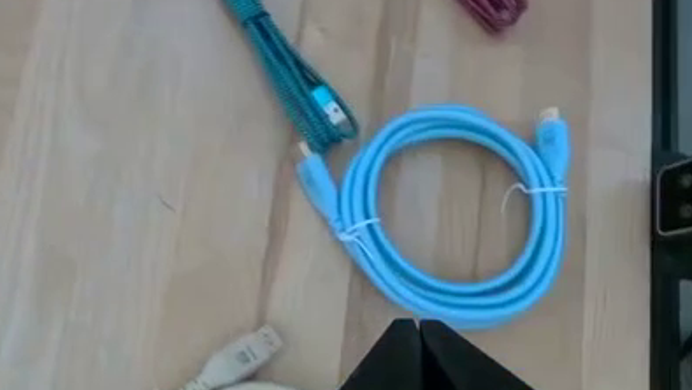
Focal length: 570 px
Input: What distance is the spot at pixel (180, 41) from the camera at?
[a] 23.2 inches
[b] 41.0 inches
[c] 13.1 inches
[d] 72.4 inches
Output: [c] 13.1 inches
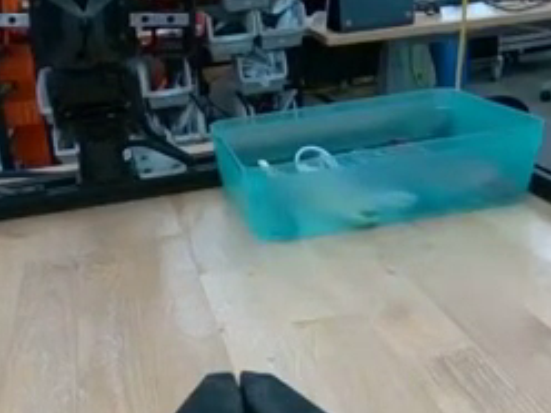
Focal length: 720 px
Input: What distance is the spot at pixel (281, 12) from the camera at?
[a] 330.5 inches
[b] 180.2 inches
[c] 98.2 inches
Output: [c] 98.2 inches
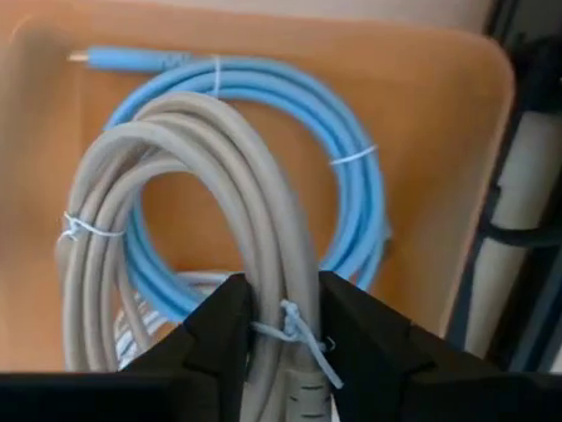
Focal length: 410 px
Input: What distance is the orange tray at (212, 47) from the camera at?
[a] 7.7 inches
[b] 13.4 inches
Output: [a] 7.7 inches
